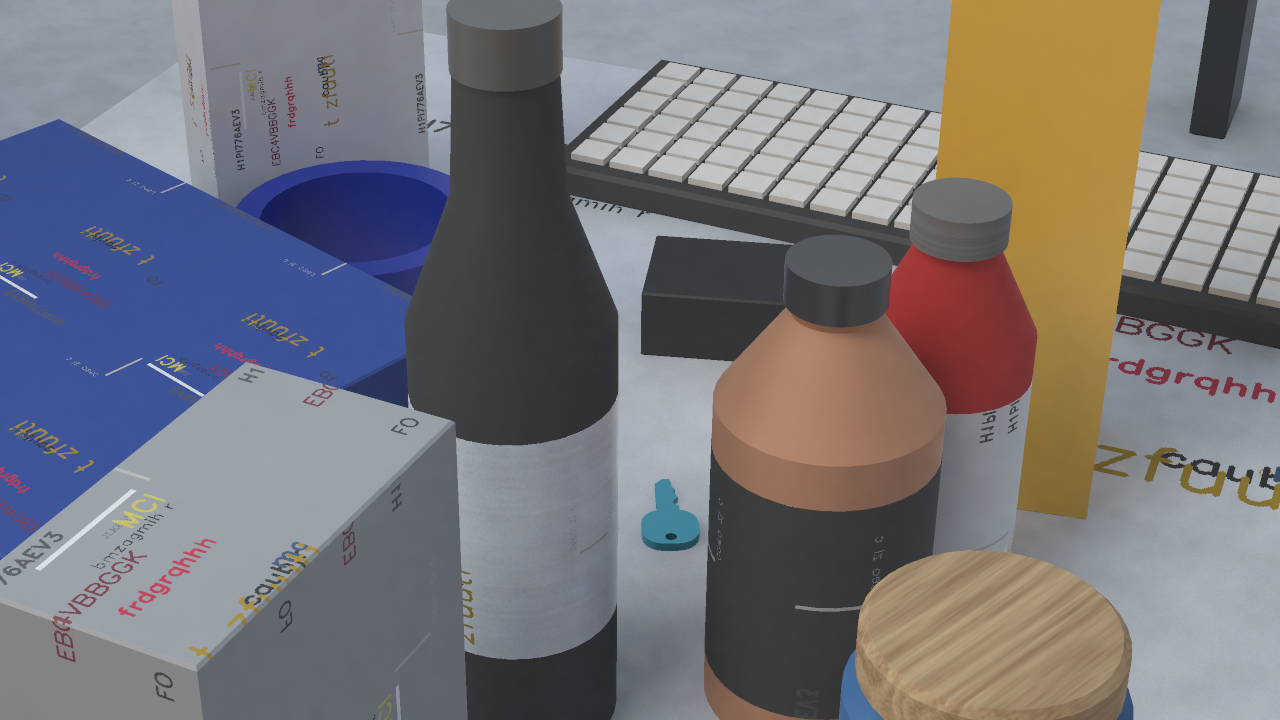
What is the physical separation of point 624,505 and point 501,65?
0.25 m

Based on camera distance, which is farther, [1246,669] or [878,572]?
[1246,669]

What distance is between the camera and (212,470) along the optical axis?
1.652 feet

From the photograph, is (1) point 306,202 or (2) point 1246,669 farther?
(1) point 306,202

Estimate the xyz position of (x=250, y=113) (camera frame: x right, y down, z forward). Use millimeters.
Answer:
(-155, -98, 866)

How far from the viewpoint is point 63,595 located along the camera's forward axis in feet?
1.52

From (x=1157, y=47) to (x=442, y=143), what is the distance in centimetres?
235.5

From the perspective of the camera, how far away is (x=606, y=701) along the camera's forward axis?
66.5 centimetres

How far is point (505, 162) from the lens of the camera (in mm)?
566

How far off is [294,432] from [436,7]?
2.83 metres

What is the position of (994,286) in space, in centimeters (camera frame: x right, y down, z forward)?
(10.7, -2.2, 65.4)

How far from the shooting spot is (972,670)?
1.527 feet

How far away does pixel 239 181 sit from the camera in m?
0.88

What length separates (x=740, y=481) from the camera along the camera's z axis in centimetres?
62.1

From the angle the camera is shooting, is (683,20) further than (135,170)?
Yes

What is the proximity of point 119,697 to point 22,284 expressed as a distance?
31.2 centimetres

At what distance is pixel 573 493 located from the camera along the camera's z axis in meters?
0.61
